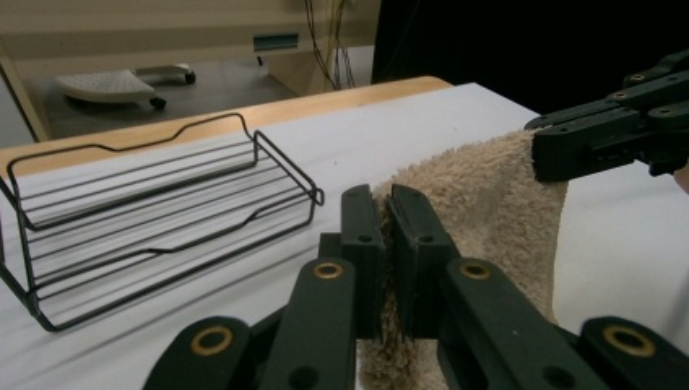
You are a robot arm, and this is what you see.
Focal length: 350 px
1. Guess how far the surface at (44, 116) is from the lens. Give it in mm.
1327 mm or so.
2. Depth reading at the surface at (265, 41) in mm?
1465 mm, roughly.
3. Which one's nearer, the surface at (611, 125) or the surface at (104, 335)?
Pretty sure it's the surface at (611, 125).
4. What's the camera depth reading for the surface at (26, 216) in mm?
Around 279 mm.
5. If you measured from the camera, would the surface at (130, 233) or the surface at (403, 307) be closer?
The surface at (403, 307), it seems.
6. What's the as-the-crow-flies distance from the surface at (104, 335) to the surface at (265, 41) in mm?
About 1451 mm, straight-line.
